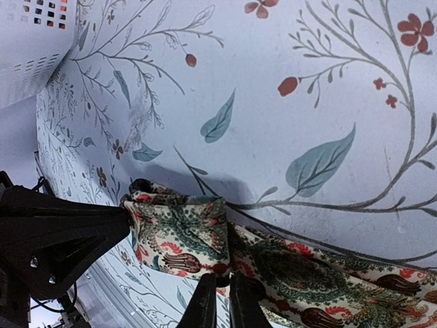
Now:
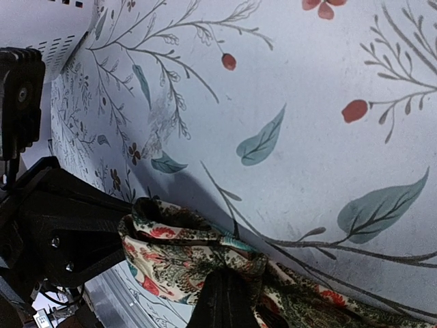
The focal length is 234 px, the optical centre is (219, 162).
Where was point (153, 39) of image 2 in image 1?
[131, 47]
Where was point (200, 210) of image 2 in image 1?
[175, 189]
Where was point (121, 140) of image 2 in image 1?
[106, 139]
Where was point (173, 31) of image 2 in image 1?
[146, 39]
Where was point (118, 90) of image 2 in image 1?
[101, 94]
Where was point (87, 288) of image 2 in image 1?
[80, 298]
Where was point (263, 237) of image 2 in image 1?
[228, 204]
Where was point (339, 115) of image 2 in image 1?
[276, 91]
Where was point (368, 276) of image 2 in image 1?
[321, 227]
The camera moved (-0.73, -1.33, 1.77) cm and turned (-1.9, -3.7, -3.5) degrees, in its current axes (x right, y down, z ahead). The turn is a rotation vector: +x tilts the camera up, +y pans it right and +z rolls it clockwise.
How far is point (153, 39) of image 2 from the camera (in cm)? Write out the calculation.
In image 1: (131, 47)
Lens distortion: too large to triangulate
Estimated depth ≈ 11.3 cm
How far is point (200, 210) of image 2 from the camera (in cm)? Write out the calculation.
In image 1: (175, 189)
Lens distortion: small
Corrected for the turn = (175, 189) rotated by (1.9, 3.7, 3.5) degrees = (189, 179)
Shift in y = 179 - 210 = -31 px
Pixels from centre = 179 - 162 = 17 px
Depth = (focal length · move down - pixels from centre · move ahead) / shift = (234 · (-1.33) - 17 · 1.77) / (-31) = (-311.22 - 30.09) / (-31) = -341.31 / (-31) = 11.0 cm
